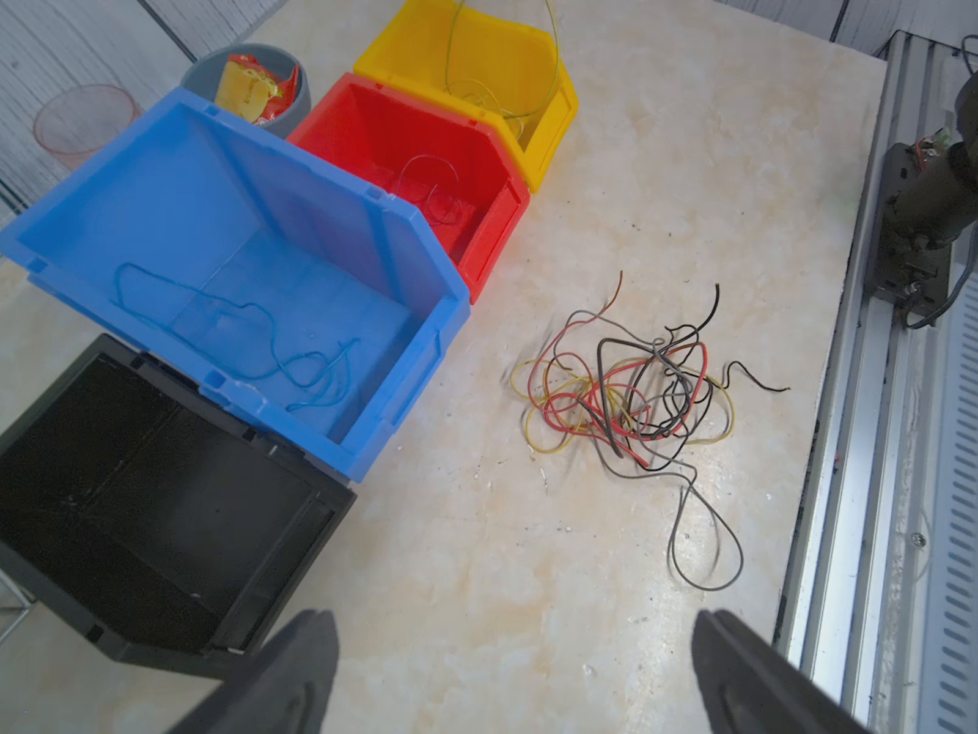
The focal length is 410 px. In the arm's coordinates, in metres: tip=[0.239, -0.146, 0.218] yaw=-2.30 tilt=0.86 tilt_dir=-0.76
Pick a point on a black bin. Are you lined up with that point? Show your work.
Black bin: at (160, 518)
Going straight down, the gripper lands at: (495, 585)
Error right in the picture ≈ -0.238 m
Error up in the picture ≈ 0.042 m
Picture right, in the arm's axes = (cos(yaw), sin(yaw)) = (cos(-2.30), sin(-2.30)) = (-0.666, -0.746)
Picture up, in the arm's axes = (-sin(yaw), cos(yaw)) = (0.746, -0.666)
Move = error right × picture right + error up × picture up = -0.238 × (-0.666, -0.746) + 0.042 × (0.746, -0.666) = (0.190, 0.150) m
Goal = tip + move = (0.239, -0.146) + (0.190, 0.150) = (0.429, 0.004) m
Distance to move = √(0.190² + 0.150²) = 0.242 m
Lined up (within 0.02 m)? 0.242 ≥ 0.02, so no
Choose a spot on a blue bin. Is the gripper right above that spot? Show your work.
Blue bin: at (238, 255)
Going straight down, the gripper lands at: (495, 585)
Error right in the picture ≈ -0.230 m
Error up in the picture ≈ 0.253 m
Picture right, in the arm's axes = (cos(yaw), sin(yaw)) = (cos(-2.30), sin(-2.30)) = (-0.666, -0.746)
Picture up, in the arm's axes = (-sin(yaw), cos(yaw)) = (0.746, -0.666)
Move = error right × picture right + error up × picture up = -0.230 × (-0.666, -0.746) + 0.253 × (0.746, -0.666) = (0.342, 0.003) m
Goal = tip + move = (0.239, -0.146) + (0.342, 0.003) = (0.581, -0.143) m
Distance to move = √(0.342² + 0.003²) = 0.342 m
Lined up (within 0.02 m)? 0.342 ≥ 0.02, so no
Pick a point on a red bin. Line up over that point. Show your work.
Red bin: at (421, 151)
Going straight down, the gripper lands at: (495, 585)
Error right in the picture ≈ -0.067 m
Error up in the picture ≈ 0.335 m
Picture right, in the arm's axes = (cos(yaw), sin(yaw)) = (cos(-2.30), sin(-2.30)) = (-0.666, -0.746)
Picture up, in the arm's axes = (-sin(yaw), cos(yaw)) = (0.746, -0.666)
Move = error right × picture right + error up × picture up = -0.067 × (-0.666, -0.746) + 0.335 × (0.746, -0.666) = (0.295, -0.173) m
Goal = tip + move = (0.239, -0.146) + (0.295, -0.173) = (0.534, -0.319) m
Distance to move = √(0.295² + (-0.173)²) = 0.342 m
Lined up to begin with (within 0.02 m)? 0.342 ≥ 0.02, so no
